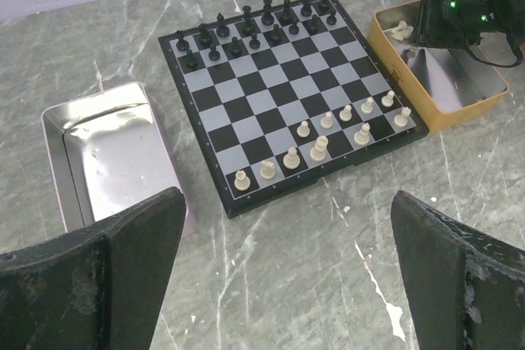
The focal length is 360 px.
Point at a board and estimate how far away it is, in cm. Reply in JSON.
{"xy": [259, 91], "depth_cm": 47.9}
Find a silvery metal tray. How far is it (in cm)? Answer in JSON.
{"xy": [110, 159], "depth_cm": 43.7}
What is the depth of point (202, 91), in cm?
47.4
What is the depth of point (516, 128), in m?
0.509
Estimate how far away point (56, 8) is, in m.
0.538
